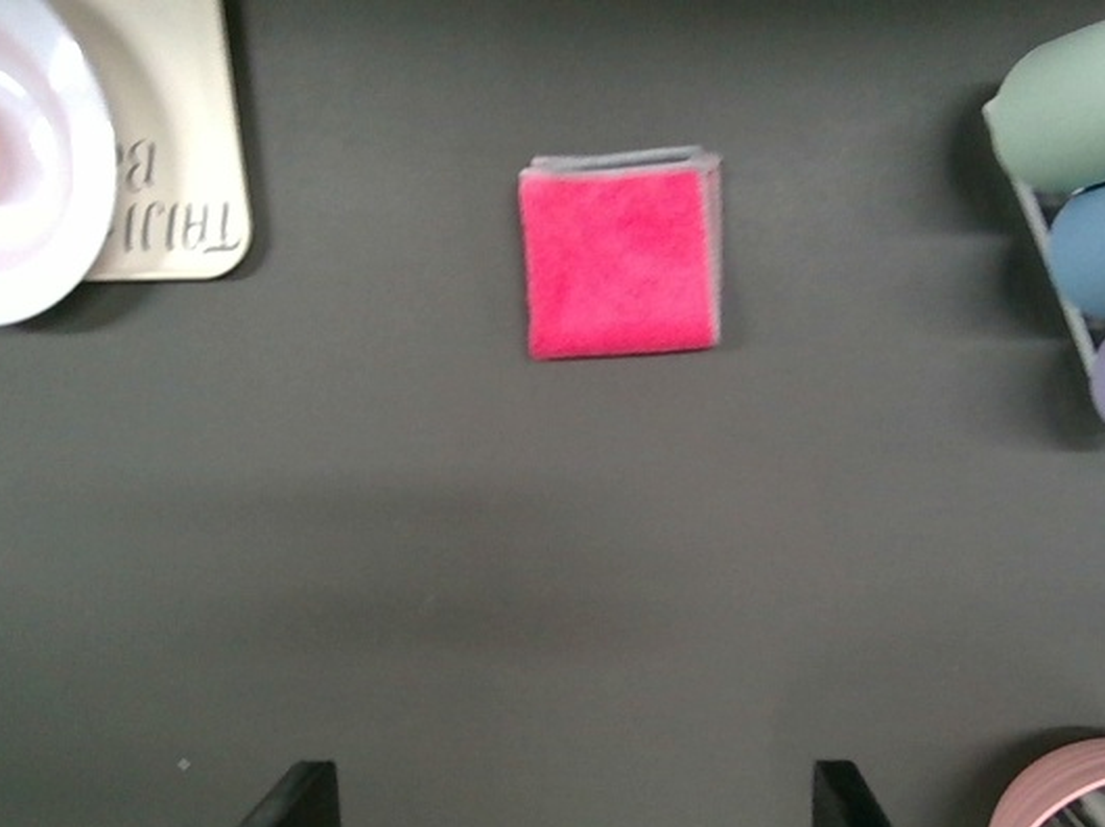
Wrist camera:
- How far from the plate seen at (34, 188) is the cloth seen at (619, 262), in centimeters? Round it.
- 39 cm.
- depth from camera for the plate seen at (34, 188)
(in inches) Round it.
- 21 in.
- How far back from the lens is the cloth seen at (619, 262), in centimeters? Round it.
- 50 cm.
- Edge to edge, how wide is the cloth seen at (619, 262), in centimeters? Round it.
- 12 cm.
